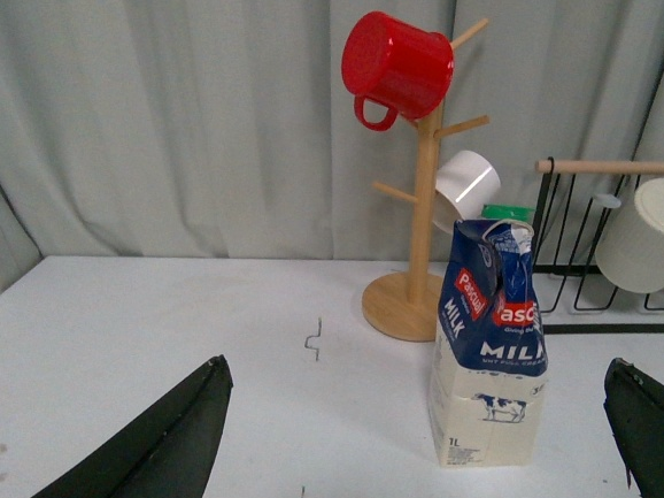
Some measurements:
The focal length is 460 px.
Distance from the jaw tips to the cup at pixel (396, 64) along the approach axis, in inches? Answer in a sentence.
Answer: Depth-wise, along the approach, the cup at pixel (396, 64) lies in front of the fingers by 11.8 inches.
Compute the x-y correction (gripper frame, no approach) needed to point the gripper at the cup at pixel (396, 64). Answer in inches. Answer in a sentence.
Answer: It's 0.6 inches to the right and 1.1 inches up in the gripper's frame.
